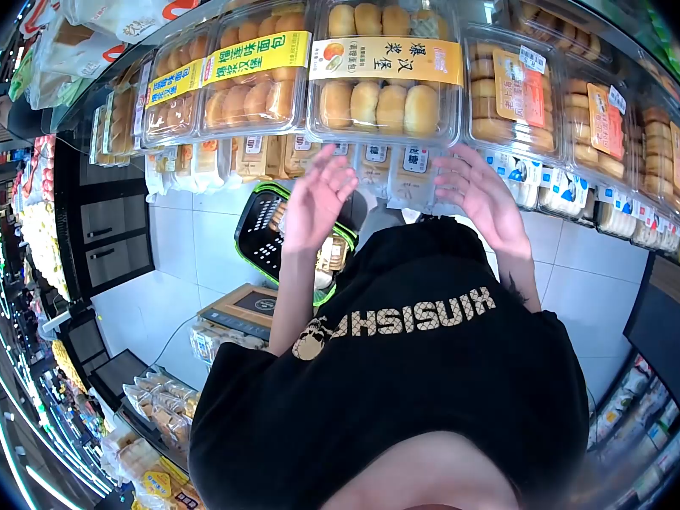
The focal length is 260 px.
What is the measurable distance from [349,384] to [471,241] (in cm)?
33.5

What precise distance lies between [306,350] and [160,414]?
0.93 metres

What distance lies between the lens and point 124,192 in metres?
1.57

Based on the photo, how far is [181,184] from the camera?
0.85 metres

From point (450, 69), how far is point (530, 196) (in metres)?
0.48

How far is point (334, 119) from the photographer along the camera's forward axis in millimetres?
269

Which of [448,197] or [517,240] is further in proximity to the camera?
[448,197]

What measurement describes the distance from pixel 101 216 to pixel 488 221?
2369 mm

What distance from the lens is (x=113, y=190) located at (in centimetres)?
146.8

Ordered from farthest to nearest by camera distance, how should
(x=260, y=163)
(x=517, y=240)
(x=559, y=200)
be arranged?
(x=260, y=163) > (x=559, y=200) > (x=517, y=240)

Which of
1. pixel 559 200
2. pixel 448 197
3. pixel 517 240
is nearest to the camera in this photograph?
pixel 517 240

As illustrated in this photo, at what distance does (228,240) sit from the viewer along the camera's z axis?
5.753 ft

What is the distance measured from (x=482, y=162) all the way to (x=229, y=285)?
6.518 feet

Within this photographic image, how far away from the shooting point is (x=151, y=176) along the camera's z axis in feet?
2.58

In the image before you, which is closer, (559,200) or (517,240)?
(517,240)

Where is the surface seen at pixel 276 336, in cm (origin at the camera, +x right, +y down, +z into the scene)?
(-10.0, 12.9, 39.1)

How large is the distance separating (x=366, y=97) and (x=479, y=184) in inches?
5.88

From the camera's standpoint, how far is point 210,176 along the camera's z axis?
68.8 centimetres

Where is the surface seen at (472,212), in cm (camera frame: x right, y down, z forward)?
(16.5, -5.2, 29.3)

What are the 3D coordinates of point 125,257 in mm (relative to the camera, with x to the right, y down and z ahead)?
(-1980, 27, 1818)

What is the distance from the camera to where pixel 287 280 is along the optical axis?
0.36 meters

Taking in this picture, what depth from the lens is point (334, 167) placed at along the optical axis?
33.8 cm

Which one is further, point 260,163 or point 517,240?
point 260,163
